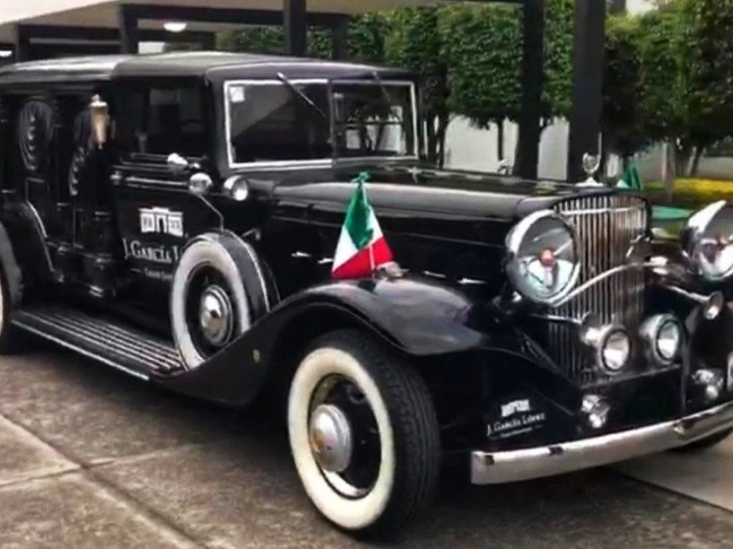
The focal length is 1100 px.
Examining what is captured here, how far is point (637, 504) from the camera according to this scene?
4.44 m

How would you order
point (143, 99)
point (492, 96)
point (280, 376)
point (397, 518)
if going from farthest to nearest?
point (492, 96) > point (143, 99) > point (280, 376) > point (397, 518)

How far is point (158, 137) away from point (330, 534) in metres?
2.43

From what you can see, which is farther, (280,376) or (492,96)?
(492,96)

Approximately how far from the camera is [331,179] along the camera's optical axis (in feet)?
16.7

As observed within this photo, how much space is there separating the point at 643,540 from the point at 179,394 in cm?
277

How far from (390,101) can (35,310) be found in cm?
258

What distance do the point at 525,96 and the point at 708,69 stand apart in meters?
1.57

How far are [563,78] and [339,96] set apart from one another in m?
8.35

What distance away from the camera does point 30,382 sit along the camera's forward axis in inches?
246

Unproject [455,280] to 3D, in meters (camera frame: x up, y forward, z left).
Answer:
(-0.02, 4.31, -0.35)

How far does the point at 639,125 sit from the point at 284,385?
981cm

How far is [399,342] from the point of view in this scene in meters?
3.78

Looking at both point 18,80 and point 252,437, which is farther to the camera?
point 18,80

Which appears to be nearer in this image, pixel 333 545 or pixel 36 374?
pixel 333 545

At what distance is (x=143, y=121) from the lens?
571cm

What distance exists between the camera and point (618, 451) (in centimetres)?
390

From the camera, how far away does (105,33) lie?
46.6 ft

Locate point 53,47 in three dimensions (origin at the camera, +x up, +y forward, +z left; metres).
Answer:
(3.35, 16.12, 4.62)

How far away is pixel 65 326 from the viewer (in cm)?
624

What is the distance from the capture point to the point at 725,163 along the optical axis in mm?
23542

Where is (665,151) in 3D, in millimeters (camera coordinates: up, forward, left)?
(2060, 18335, -4986)

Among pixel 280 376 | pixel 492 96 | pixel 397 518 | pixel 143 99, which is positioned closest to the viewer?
pixel 397 518
